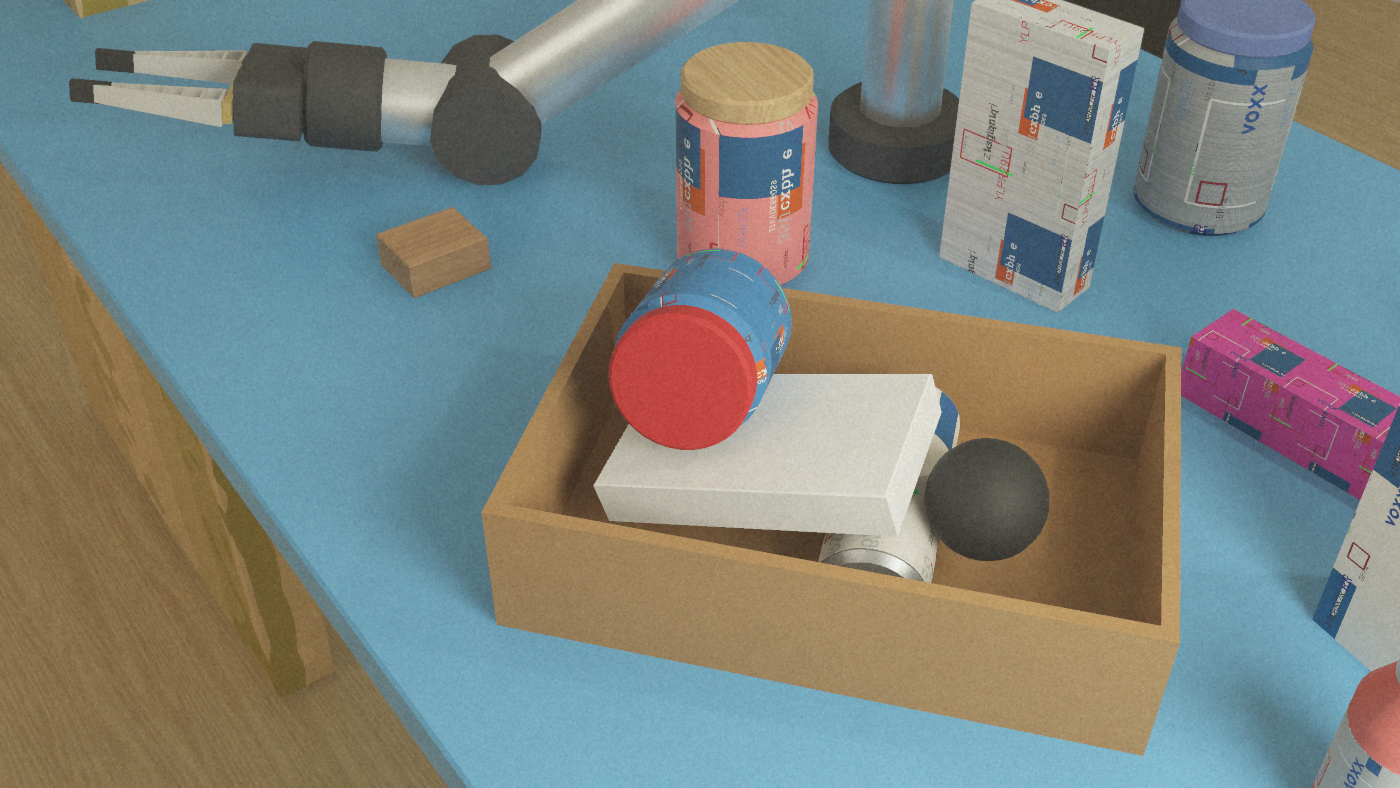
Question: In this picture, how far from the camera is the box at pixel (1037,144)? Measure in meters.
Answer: 0.829

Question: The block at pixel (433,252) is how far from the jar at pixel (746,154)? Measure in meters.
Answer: 0.205

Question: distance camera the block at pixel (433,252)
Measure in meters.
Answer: 0.886

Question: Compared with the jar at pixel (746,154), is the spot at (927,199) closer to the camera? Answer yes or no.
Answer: no

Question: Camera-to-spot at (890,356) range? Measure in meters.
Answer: 0.772

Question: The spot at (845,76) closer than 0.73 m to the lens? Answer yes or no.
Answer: no

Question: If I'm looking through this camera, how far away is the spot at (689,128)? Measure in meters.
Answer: 0.834

